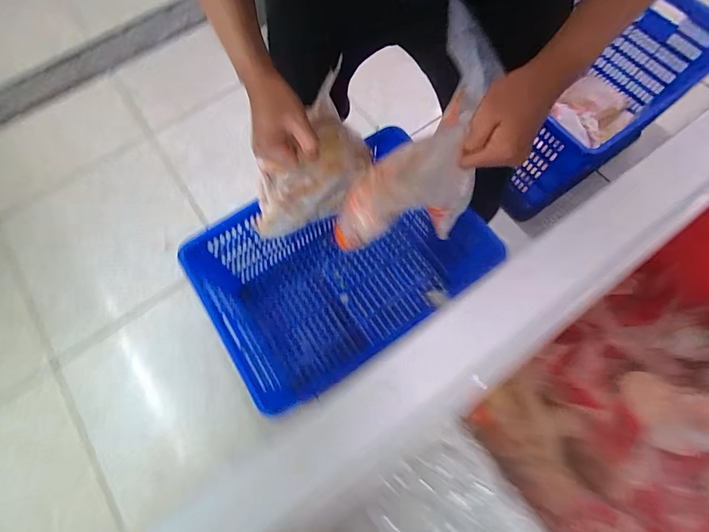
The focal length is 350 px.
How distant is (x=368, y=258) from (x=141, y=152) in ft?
3.161

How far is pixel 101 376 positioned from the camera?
1044mm

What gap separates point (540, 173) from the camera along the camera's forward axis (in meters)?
0.993

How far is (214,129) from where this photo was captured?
1371 millimetres

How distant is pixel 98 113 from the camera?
4.678ft

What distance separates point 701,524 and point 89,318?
1517 mm

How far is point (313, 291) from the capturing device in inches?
43.59

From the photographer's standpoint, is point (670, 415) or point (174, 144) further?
point (174, 144)

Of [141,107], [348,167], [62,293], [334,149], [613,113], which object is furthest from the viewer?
[141,107]

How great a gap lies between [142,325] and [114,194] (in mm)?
492

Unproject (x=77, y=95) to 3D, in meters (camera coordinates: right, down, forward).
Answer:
(-1.247, -0.766, 1.515)

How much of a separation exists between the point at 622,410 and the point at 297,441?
2.614 feet

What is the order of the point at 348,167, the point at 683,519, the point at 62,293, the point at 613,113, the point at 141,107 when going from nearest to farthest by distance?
the point at 348,167 < the point at 683,519 < the point at 62,293 < the point at 613,113 < the point at 141,107

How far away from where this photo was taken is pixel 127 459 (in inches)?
38.09

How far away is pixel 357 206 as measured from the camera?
19.05 inches

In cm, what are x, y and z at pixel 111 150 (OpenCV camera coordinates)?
(-96.5, -45.9, 134.5)

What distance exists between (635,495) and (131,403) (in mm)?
1249

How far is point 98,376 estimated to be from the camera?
3.423 ft

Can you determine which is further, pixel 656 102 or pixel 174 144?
pixel 174 144

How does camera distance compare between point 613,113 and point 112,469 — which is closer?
point 112,469

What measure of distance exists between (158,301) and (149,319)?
0.064 metres

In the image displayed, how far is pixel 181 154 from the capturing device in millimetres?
1307

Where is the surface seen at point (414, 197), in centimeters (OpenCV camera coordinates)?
(6.3, -7.4, 37.4)
